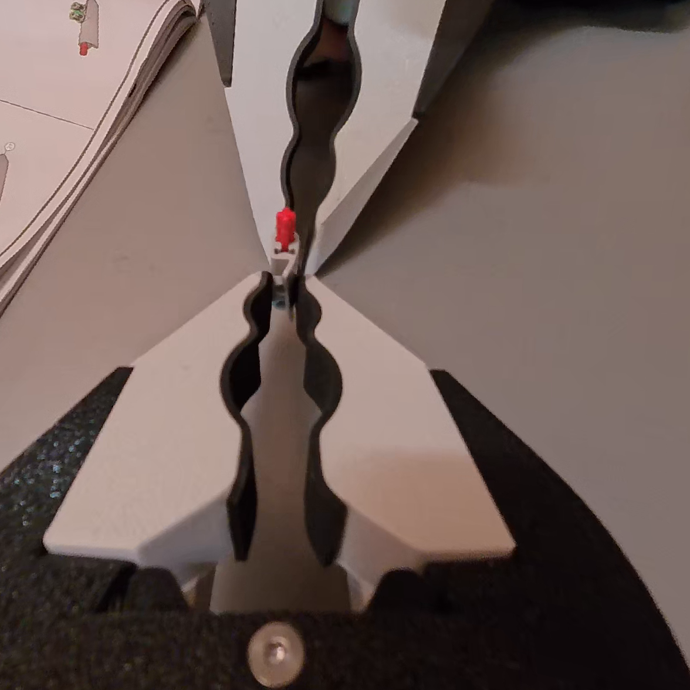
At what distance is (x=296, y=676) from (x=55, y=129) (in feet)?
0.74

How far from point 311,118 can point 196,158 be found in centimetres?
5.6

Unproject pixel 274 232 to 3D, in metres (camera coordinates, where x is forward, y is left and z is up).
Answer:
(0.164, 0.026, 0.041)

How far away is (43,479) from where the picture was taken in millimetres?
68

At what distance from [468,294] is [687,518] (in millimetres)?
98

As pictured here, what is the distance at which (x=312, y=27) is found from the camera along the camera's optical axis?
0.463 feet

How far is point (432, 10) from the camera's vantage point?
142 mm

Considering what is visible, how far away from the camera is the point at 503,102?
230 millimetres

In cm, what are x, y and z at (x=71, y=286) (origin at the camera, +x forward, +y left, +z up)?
(16.7, 10.5, 2.3)

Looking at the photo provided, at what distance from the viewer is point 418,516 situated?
7.2 cm

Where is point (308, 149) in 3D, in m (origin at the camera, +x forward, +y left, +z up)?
(0.206, 0.018, 0.087)

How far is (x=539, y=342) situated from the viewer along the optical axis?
0.18m

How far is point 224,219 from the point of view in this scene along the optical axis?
187mm

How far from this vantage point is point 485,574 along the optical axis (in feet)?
0.22

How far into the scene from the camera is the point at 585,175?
0.22 meters
